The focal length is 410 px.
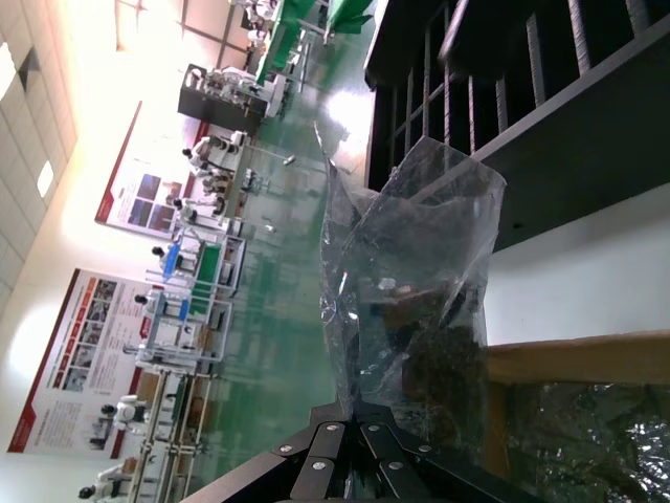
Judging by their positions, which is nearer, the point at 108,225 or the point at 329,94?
the point at 329,94

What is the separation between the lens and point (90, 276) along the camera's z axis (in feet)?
21.920

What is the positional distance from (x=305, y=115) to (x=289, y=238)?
6.057 ft

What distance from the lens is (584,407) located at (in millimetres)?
337

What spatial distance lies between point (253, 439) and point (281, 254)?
6.427 ft

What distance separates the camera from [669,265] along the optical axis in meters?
0.331

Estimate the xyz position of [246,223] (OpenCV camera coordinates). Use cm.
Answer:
(-147.3, -44.6, 707.3)

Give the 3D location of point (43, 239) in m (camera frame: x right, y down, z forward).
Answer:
(-4.719, -0.168, 6.641)

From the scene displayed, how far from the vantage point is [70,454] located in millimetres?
6001

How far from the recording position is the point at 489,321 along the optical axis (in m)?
0.496

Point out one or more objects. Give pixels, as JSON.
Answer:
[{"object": "packaging", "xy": [419, 272]}]

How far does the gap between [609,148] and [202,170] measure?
5.354 m

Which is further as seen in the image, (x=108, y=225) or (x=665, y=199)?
(x=108, y=225)

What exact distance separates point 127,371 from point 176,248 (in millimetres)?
2141

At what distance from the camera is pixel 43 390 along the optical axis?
609.1 cm

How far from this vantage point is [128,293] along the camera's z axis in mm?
6798

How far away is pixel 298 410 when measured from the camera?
120.73 inches

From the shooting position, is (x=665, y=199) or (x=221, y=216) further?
(x=221, y=216)
